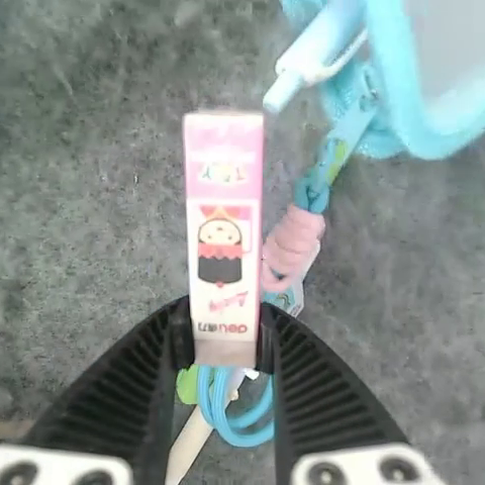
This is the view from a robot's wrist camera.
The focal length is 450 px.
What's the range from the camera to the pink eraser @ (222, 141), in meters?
~0.094 meters
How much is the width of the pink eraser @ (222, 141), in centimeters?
~1.7 centimeters
